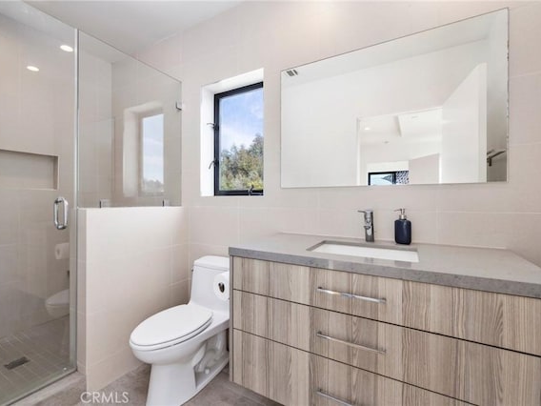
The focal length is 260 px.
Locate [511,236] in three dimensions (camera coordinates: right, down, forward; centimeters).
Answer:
(109, 15, 121)

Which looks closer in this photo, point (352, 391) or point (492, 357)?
point (492, 357)

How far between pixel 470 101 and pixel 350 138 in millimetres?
580

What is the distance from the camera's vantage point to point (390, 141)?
57.4 inches

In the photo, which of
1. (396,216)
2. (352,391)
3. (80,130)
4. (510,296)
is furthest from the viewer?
(80,130)

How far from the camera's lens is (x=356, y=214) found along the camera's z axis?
1509mm

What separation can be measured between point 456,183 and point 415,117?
397mm

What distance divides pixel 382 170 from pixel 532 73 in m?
0.71

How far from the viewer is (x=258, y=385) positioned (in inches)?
47.3

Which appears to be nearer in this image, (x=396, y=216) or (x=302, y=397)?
(x=302, y=397)

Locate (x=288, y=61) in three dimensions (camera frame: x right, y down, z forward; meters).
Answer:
(0.11, -0.94, 1.70)

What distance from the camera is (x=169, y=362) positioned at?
131cm

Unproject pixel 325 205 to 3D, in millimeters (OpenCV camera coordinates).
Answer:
(334, 15, 1595)

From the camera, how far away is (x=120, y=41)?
2277 mm

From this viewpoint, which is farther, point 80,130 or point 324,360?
point 80,130

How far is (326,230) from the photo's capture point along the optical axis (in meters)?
1.59

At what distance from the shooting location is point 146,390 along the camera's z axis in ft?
4.94

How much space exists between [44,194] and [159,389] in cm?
144

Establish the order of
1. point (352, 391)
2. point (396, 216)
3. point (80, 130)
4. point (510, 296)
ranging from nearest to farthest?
point (510, 296) < point (352, 391) < point (396, 216) < point (80, 130)

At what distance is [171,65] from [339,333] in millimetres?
2414

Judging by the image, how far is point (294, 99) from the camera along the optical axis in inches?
67.0

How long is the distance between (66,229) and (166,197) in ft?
2.26

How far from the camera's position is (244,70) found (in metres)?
1.87
